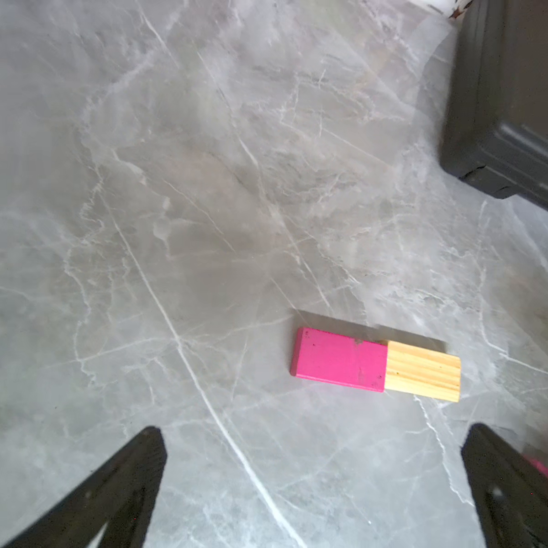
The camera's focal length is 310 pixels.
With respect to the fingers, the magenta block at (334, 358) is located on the right.
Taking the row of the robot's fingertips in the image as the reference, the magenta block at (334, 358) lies above it.
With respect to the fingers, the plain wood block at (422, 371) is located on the right.
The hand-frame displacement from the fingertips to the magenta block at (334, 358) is 0.5 inches right, 1.7 inches down and 3.4 inches forward.
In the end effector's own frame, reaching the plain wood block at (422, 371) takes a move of 2.9 inches right, 2.5 inches down and 3.7 inches forward.
